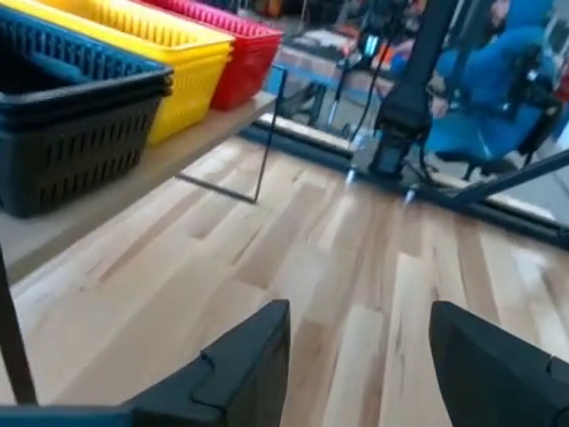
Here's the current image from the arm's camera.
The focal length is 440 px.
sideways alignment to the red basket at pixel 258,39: Left: 76 mm
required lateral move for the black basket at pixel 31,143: Left
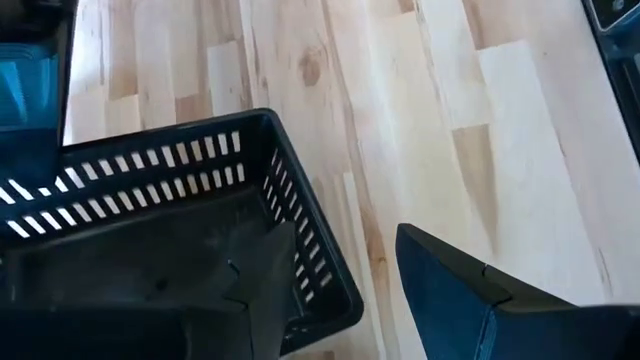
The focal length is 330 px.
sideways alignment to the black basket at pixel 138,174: Left: 157 mm
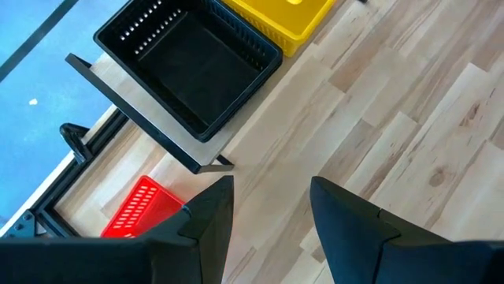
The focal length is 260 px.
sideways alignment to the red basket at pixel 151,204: Left: 182 mm
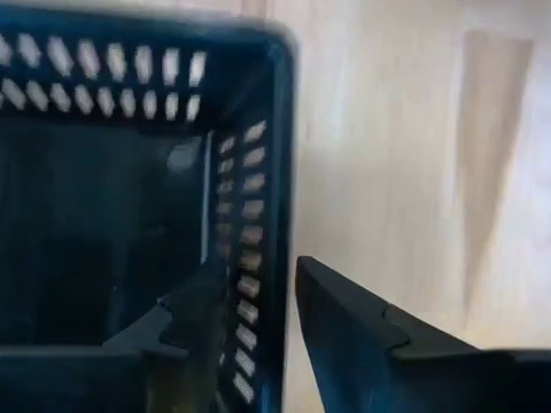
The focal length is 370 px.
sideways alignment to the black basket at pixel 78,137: Left: 64 mm
